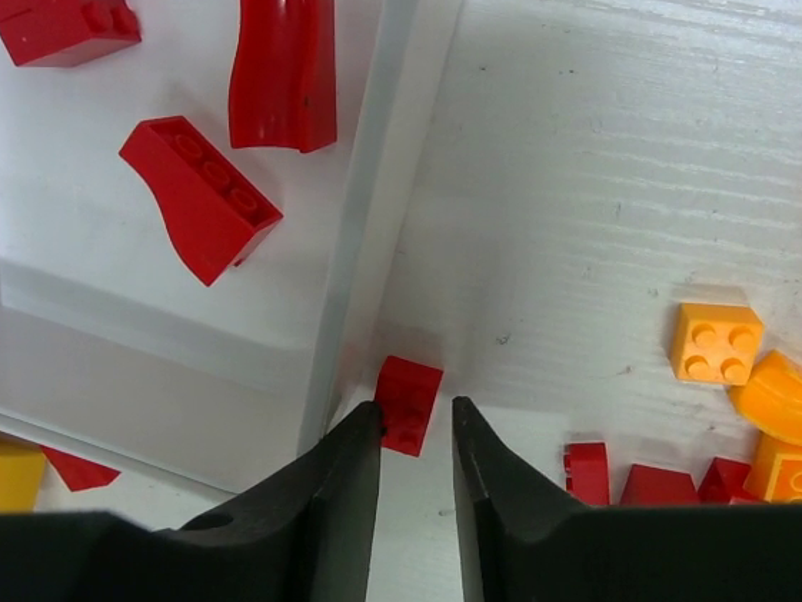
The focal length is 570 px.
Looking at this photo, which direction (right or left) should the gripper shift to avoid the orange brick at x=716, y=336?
Left
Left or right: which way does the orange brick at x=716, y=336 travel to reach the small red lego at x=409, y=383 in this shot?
Left
